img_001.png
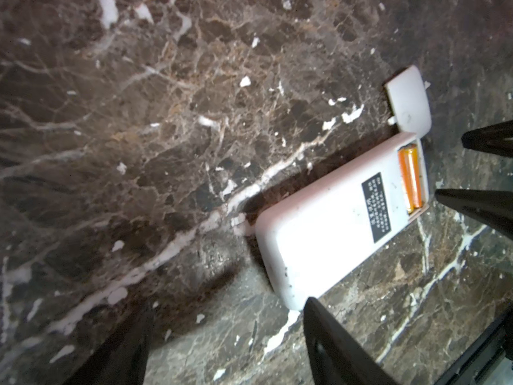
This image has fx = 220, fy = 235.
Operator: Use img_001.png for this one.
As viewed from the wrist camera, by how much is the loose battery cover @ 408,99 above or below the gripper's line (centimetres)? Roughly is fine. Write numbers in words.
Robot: up seven centimetres
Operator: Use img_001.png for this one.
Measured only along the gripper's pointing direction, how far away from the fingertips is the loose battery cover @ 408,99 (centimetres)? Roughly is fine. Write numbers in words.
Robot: ten centimetres
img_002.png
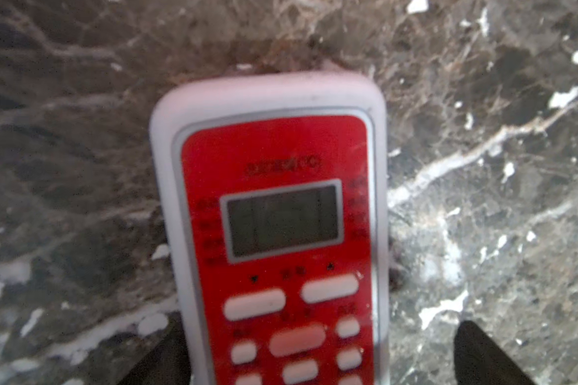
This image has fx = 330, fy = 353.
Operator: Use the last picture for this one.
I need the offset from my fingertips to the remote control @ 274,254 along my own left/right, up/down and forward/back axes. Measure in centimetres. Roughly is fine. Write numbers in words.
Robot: left one centimetre, up three centimetres, back zero centimetres
